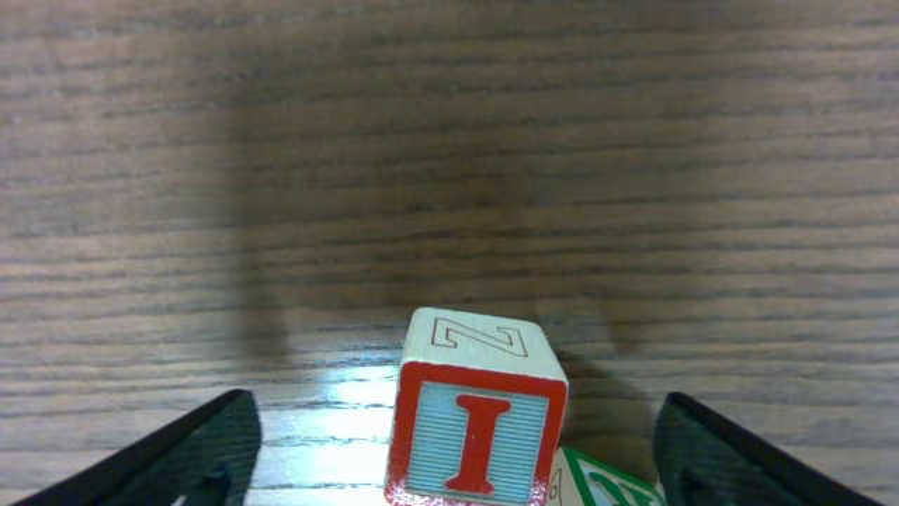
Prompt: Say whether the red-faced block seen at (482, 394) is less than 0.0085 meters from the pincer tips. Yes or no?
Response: no

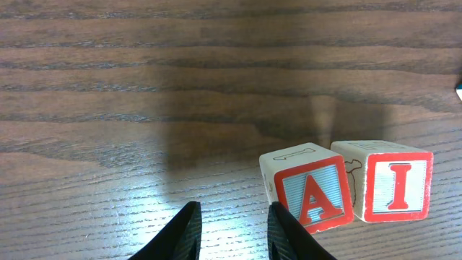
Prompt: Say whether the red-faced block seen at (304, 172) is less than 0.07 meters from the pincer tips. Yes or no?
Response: yes

